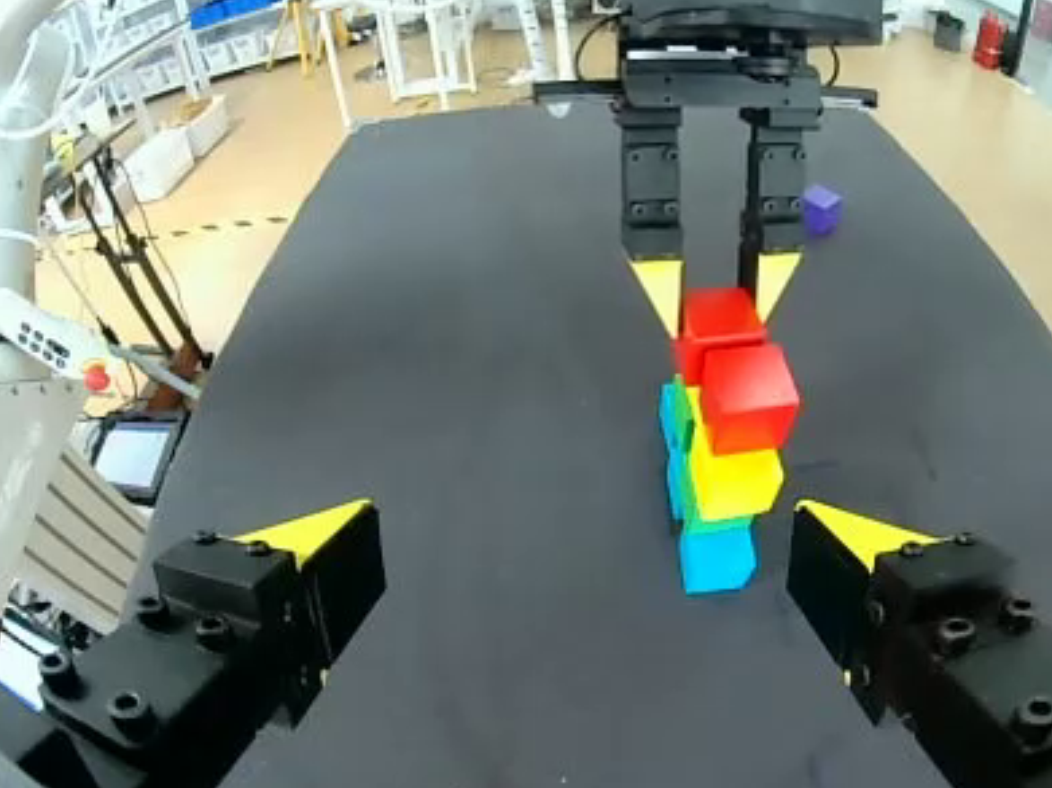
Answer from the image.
(1) How wide do my fingers need to spread to hold the red cube seen at [746, 385]? Give it in millimetres.
Solution: I'd say 36 mm.
(2) Please report the distance between the lens and the small purple cube seen at [819, 197]. Give it in millimetres.
Solution: 465 mm.
